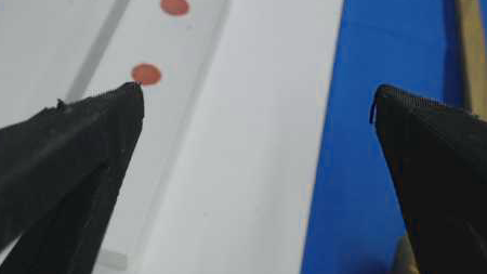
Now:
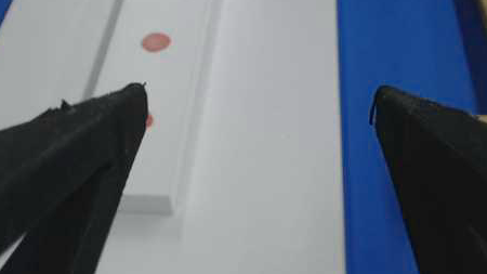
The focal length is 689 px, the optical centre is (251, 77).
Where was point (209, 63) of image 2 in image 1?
[194, 106]
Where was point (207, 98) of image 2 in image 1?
[185, 145]
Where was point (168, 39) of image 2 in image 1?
[159, 74]
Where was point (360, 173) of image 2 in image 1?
[320, 264]
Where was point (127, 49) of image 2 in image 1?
[116, 73]
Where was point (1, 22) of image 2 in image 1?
out of view
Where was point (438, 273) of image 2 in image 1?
on the gripper
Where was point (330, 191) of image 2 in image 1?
out of view
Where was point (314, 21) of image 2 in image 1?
[307, 84]
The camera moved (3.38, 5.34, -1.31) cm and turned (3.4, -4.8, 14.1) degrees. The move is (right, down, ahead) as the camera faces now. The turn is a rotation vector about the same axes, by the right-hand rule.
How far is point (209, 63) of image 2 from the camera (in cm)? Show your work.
In image 1: (194, 106)
Lens distortion: small
Corrected for the turn = (194, 106) rotated by (-3.4, 4.8, -14.1) degrees = (265, 153)
Parallax in y = 153 - 63 = 90 px
Pixels from centre = 153 - 77 = 76 px
Depth = (focal length · move down - pixels from centre · move ahead) / parallax = (689 · 5.34 - 76 · (-1.31)) / 90 = (3679.26 - (-99.56)) / 90 = 3778.82 / 90 = 42.0 cm
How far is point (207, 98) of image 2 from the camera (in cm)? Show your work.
In image 1: (185, 145)
Lens distortion: small
Corrected for the turn = (185, 145) rotated by (-3.4, 4.8, -14.1) degrees = (266, 193)
Parallax in y = 193 - 98 = 95 px
Pixels from centre = 193 - 77 = 116 px
Depth = (focal length · move down - pixels from centre · move ahead) / parallax = (689 · 5.34 - 116 · (-1.31)) / 95 = (3679.26 - (-151.96)) / 95 = 3831.22 / 95 = 40.3 cm
